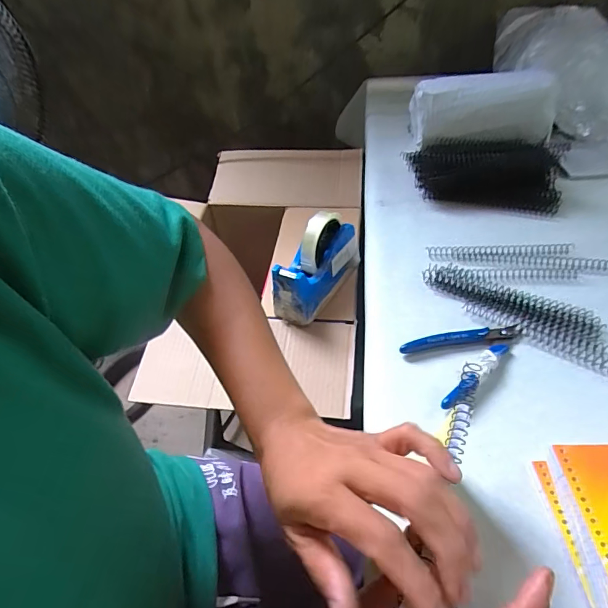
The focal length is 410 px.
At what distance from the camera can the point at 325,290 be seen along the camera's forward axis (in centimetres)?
60.1

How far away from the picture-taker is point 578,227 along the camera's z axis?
19.53 inches

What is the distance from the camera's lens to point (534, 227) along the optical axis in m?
0.501

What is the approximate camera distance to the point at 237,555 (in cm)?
39.2

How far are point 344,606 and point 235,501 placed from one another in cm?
25.1

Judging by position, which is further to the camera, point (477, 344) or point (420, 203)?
point (420, 203)

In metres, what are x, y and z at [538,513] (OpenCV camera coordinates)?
(0.165, 0.148, 0.289)

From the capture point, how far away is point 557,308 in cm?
40.9

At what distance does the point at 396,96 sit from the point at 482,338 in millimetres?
610

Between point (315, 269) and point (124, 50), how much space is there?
0.869 m

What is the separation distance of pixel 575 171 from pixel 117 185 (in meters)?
0.603

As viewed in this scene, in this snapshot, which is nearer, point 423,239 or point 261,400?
point 261,400

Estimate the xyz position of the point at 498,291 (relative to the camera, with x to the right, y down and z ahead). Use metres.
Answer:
(0.204, -0.013, 0.428)

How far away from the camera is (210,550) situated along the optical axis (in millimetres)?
385

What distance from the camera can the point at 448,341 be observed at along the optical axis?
1.268 ft

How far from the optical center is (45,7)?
94.1cm

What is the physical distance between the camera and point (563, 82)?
57.0 centimetres

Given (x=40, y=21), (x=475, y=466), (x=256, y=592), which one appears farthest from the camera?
(x=40, y=21)

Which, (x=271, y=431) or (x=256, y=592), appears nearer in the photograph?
(x=271, y=431)

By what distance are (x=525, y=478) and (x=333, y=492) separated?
18.3 centimetres

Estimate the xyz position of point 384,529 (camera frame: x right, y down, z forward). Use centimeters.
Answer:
(3.7, 10.4, 18.8)

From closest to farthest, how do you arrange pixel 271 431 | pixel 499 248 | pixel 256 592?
1. pixel 271 431
2. pixel 256 592
3. pixel 499 248

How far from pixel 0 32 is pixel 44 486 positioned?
83.1cm
